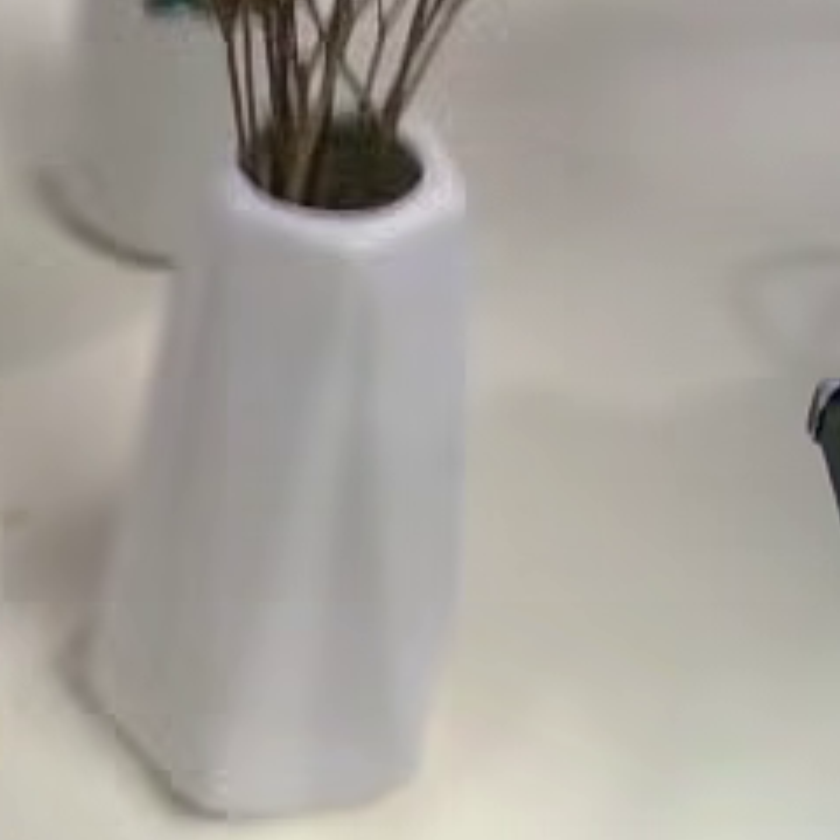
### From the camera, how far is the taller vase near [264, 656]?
Somewhere near 249 millimeters.

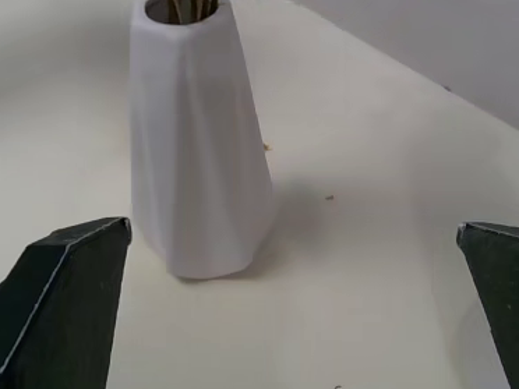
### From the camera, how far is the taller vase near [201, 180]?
Somewhere near 253 millimeters.

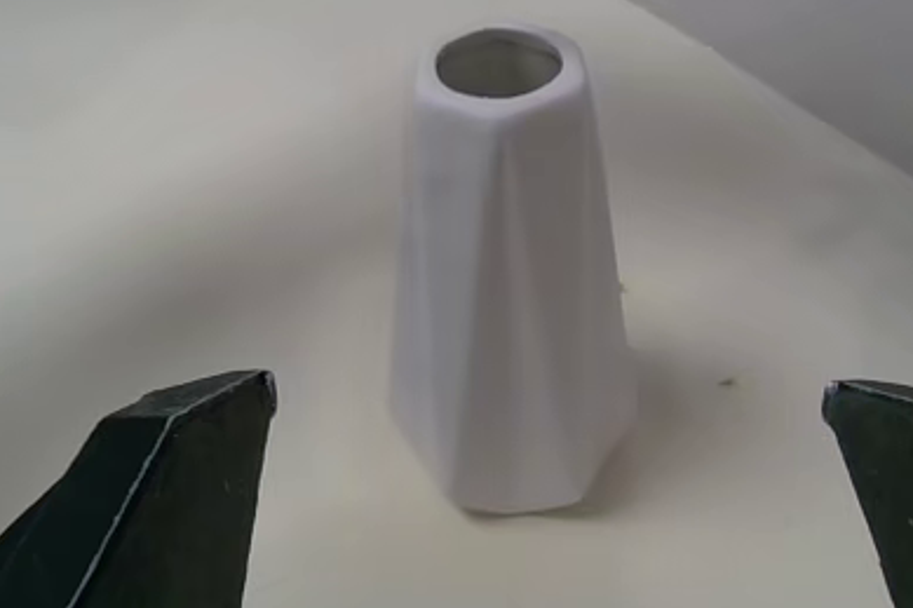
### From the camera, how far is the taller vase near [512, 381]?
Somewhere near 256 millimeters.

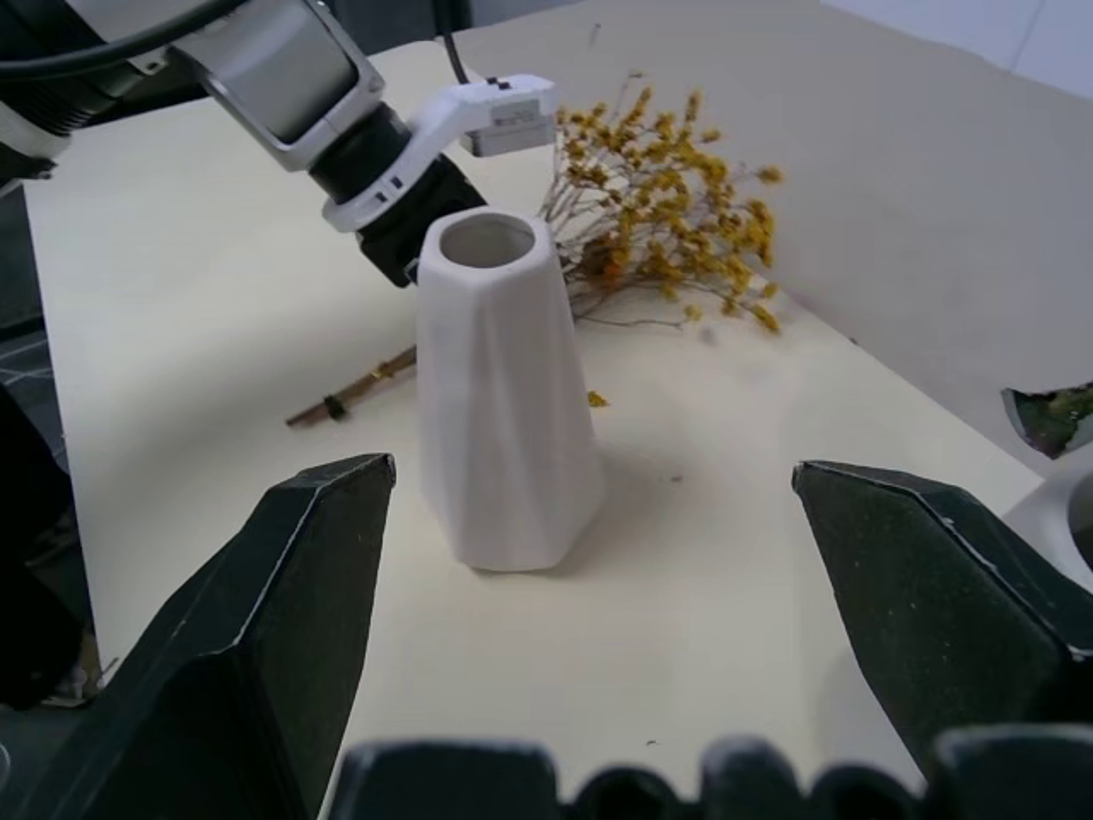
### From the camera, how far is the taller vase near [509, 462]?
Somewhere near 242 millimeters.

